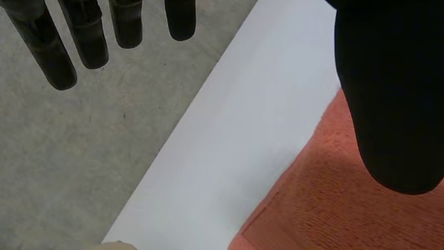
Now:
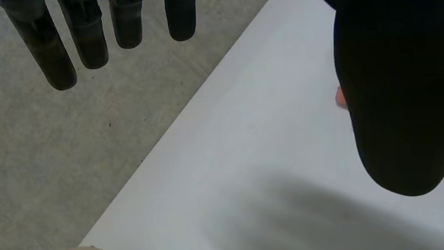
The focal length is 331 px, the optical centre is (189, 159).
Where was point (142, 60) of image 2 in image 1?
[151, 46]
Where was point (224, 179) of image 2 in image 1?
[249, 163]
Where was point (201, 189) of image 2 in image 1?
[225, 175]
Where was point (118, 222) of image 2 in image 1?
[142, 214]
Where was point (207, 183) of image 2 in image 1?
[231, 168]
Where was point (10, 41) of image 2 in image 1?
[16, 39]
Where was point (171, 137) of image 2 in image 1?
[188, 123]
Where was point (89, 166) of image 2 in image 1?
[107, 159]
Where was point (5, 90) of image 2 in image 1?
[16, 90]
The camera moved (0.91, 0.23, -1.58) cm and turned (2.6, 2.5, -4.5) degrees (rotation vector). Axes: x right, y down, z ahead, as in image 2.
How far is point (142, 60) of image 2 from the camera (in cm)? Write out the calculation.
Same point in image 1: (151, 46)
Lens distortion: small
Without the rotation = (151, 46) rotated by (-2.6, -2.5, 4.5) degrees = (145, 59)
Shift in x = 145 - 142 = 3 px, too small to triangulate
Depth ≈ 66.2 cm
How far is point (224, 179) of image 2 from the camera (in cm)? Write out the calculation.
Same point in image 1: (249, 163)
Lens distortion: small
Without the rotation = (249, 163) rotated by (-2.6, -2.5, 4.5) degrees = (233, 182)
Shift in x = 233 - 224 = 9 px, too small to triangulate
Depth ≈ 38.5 cm
